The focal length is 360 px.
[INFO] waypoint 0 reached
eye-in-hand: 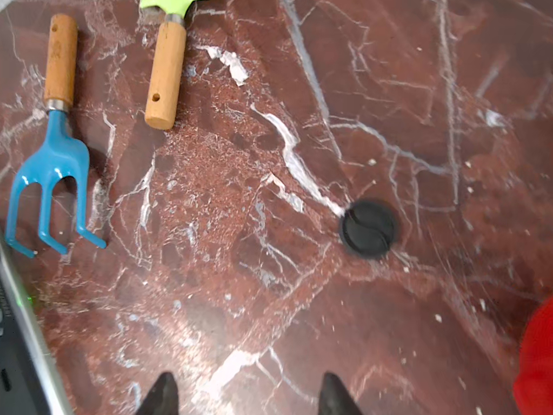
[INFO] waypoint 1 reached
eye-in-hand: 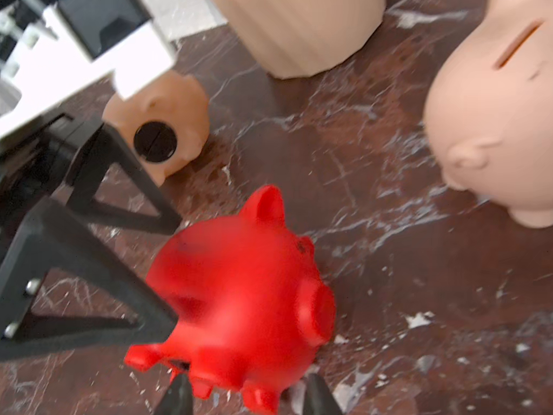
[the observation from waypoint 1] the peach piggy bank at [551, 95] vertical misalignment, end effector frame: 45 millimetres up
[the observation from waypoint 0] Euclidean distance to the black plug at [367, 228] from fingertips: 163 millimetres
